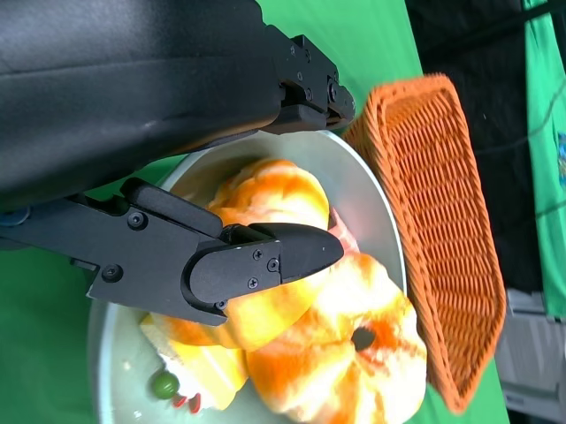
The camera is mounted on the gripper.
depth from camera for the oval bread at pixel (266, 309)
5.7in
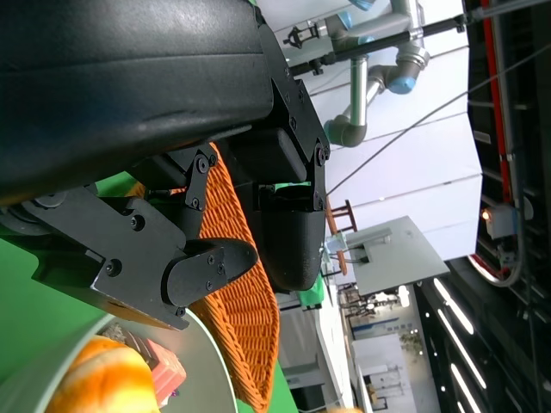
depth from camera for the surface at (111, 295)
3.0in
